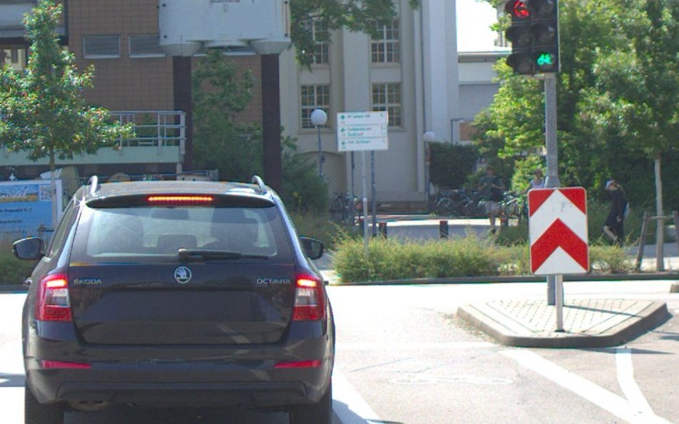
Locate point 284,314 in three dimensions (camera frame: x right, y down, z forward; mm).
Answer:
(-290, 539, 12788)

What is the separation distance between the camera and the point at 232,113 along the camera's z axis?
71.3 metres

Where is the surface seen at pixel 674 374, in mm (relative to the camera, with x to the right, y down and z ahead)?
(2515, 1214, 18403)

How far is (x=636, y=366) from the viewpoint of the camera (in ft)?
62.4

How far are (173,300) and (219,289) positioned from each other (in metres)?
0.25

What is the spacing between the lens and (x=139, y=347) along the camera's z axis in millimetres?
12752

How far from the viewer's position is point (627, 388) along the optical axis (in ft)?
56.5

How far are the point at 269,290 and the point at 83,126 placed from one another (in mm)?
36125

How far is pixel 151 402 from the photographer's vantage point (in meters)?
12.7

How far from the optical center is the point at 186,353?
12701 millimetres

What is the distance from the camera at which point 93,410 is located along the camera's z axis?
1347 centimetres

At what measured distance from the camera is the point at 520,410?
51.3ft

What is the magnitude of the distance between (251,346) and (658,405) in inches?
165

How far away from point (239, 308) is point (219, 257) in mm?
290

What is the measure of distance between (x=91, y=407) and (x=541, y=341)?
872 centimetres

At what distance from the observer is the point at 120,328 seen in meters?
12.8

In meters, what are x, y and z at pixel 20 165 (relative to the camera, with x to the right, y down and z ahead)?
(-7.85, -1.14, 59.58)
